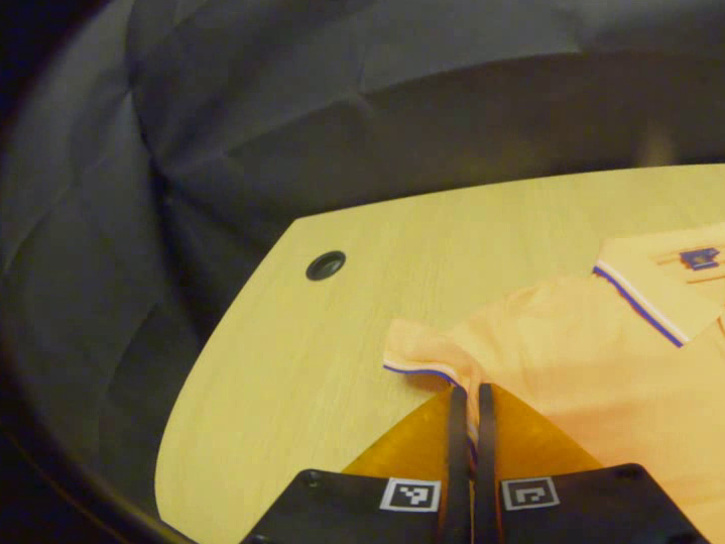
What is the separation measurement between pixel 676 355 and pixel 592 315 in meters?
0.074

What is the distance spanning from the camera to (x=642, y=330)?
6.23 inches

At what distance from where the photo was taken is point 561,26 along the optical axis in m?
0.228

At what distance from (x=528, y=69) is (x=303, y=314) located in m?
0.434

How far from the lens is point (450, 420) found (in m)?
0.108

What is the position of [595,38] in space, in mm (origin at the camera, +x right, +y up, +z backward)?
(250, 333, -216)

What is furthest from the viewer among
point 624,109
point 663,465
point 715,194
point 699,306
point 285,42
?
point 285,42

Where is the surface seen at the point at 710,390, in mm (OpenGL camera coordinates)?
(200, -94, -97)

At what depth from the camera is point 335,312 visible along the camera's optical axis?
1.099 feet

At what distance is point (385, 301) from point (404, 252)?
8.0 cm

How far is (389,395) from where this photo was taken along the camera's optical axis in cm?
23.0

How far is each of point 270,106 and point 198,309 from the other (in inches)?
24.44

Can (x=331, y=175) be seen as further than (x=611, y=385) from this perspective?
Yes

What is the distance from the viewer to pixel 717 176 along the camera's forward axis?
0.214 meters

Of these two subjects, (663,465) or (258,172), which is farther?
(258,172)

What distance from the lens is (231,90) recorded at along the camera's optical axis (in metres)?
0.492

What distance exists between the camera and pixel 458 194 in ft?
1.392
